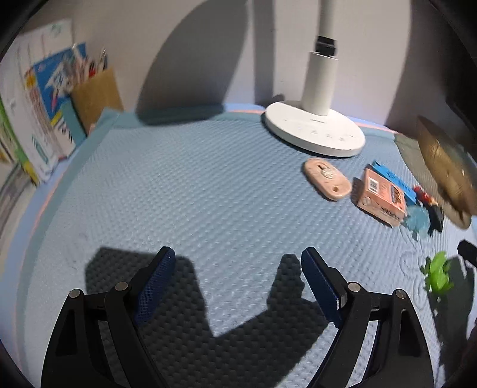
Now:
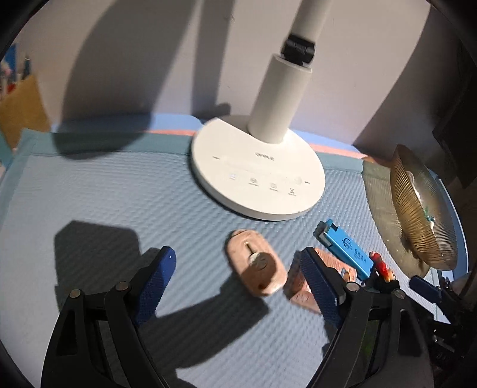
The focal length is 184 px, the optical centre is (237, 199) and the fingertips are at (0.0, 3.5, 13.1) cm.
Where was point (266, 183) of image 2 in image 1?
[323, 133]
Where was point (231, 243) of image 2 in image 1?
[307, 163]
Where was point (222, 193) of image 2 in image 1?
[295, 136]
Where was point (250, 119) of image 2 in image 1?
[302, 100]
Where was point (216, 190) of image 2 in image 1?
[290, 134]
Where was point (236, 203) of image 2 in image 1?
[306, 141]
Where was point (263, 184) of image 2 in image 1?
[320, 133]
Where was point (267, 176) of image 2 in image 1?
[322, 130]
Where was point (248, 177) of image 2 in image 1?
[309, 129]
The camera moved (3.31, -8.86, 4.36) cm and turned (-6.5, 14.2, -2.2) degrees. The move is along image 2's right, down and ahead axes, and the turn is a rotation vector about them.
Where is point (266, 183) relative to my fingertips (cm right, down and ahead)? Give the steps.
In image 1: (323, 133)
Lens distortion: too large to triangulate
Depth by eye: about 16.9 cm
Right of the camera = (x - centre x) * depth / focal length = (266 - 237) * 16.9 / 184 = 2.7 cm
Down from the camera = (y - centre y) * depth / focal length = (183 - 199) * 16.9 / 184 = -1.5 cm
Offset = (right, down, depth) - fingertips = (2.7, -1.5, 16.9) - (0.0, 3.5, 13.1) = (2.7, -5.0, 3.8) cm
Would closing now pinch that exact spot? no
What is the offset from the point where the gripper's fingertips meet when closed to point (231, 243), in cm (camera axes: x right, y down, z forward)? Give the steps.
In image 1: (307, 163)
Lens distortion: small
Without the rotation = (307, 163) rotated by (6.5, -14.2, 2.2) degrees = (261, 145)
Parallax in y = 145 - 243 = -98 px
Pixels from centre = 145 - 199 = -54 px
Depth = (focal length * move down - pixels from centre * move ahead) / parallax = (184 * (-8.86) - (-54) * 4.36) / (-98) = (-1630.24 - (-235.44)) / (-98) = -1394.8 / (-98) = 14.2 cm
Right of the camera = (x - centre x) * depth / focal length = (231 - 237) * 14.2 / 184 = -0.5 cm
Down from the camera = (y - centre y) * depth / focal length = (243 - 199) * 14.2 / 184 = 3.4 cm
Offset = (right, down, depth) - fingertips = (-0.5, 3.4, 14.2) - (0.0, 3.5, 13.1) = (-0.5, -0.1, 1.1) cm
Would closing now pinch that exact spot? maybe
